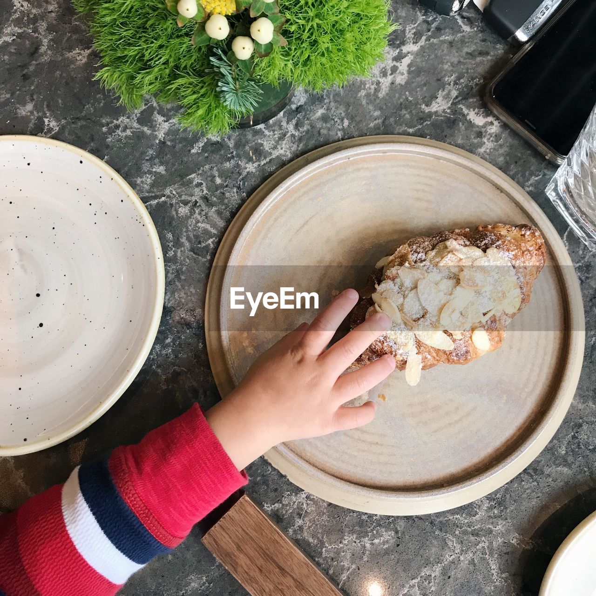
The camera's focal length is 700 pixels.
Determine whether the pine sprig seen at (234,84) is located at a distance greater than 250mm from the camera.
[1] No
[2] Yes
Answer: 2
Distance of the round ceramic tray seen at (447,402) from the lens?
[1] 1737mm
[2] 465mm
[3] 899mm
Answer: 2
Quick check: how far is the pine sprig seen at (234,84) from point (226,335)?
[1] 673mm
[2] 332mm
[3] 164mm
[4] 1363mm
Answer: 3
What's the camera's distance to point (438,132)?
[1] 331mm
[2] 479mm
Answer: 2
At what distance from the camera does point (212,374) appear?
[1] 474mm
[2] 225mm
[3] 998mm
Answer: 1
What's the spatial distance between point (438,132) and the round ceramic tray seen at (447,402)?
[1] 181mm
[2] 91mm
Answer: 1
Camera-to-point (196,59) range?
[1] 185mm
[2] 872mm
[3] 401mm
[4] 1895mm
Answer: 3
